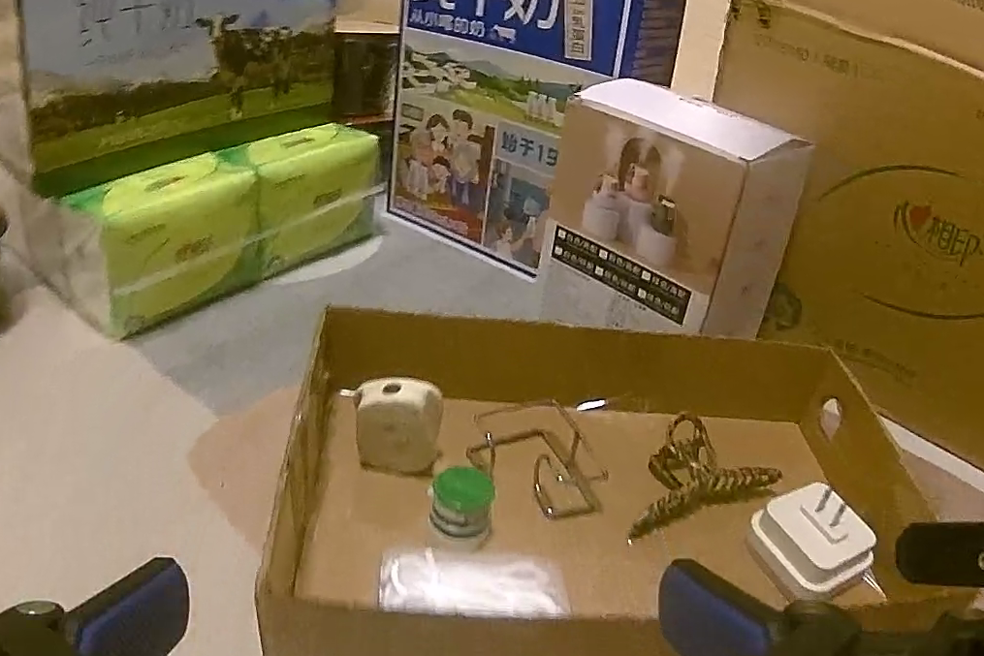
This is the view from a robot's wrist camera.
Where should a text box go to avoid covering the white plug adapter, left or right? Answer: Left.
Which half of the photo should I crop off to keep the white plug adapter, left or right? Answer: Left.
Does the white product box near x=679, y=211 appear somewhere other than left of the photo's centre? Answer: Yes.
